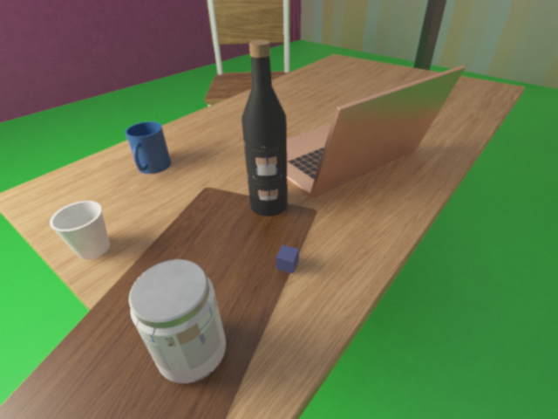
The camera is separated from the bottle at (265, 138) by 0.543 meters.
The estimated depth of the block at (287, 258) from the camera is 0.521 meters.
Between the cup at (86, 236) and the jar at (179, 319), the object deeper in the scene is the cup.
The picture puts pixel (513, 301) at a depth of 1.209 meters.
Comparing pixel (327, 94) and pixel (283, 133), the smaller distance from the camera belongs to pixel (283, 133).
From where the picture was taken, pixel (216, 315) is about 0.384 meters away.
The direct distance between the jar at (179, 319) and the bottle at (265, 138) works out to 0.319 meters.
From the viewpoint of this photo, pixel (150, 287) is 0.356 meters away.
